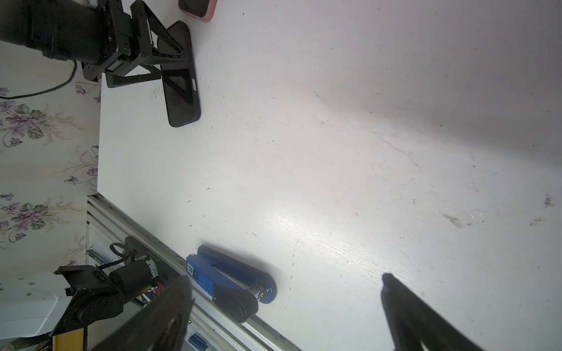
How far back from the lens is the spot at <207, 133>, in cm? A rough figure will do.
33 centimetres
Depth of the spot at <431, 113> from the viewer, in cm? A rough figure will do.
19 centimetres
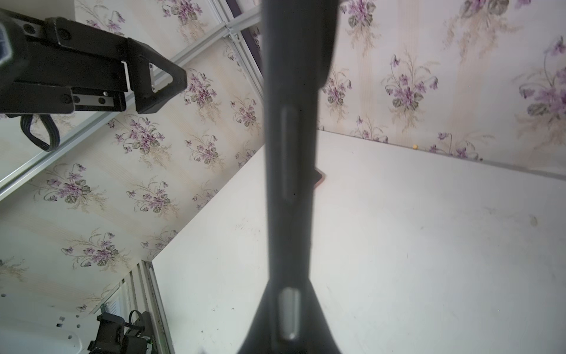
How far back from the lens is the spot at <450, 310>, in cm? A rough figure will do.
30 centimetres
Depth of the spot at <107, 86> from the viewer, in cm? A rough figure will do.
19 centimetres
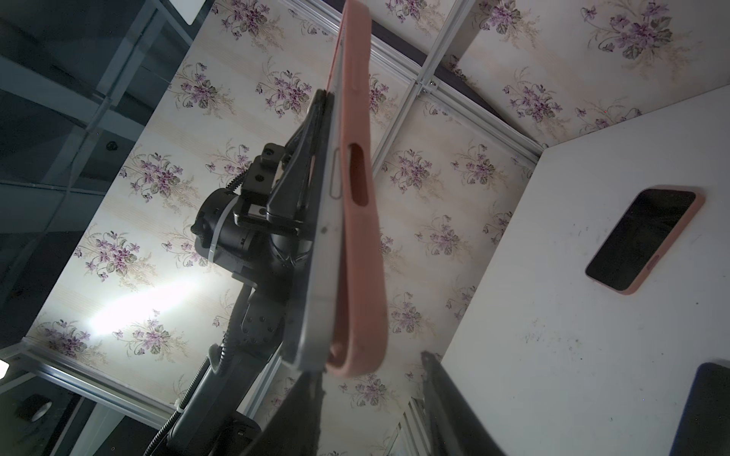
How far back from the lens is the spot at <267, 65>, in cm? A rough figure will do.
68 centimetres
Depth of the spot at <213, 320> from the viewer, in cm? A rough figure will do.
67 centimetres
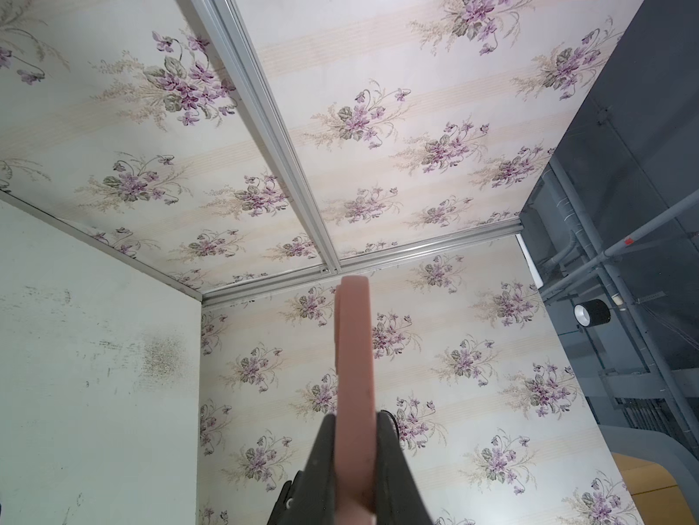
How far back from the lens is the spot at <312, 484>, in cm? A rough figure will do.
7 centimetres
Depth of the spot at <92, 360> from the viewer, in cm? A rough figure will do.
49 centimetres
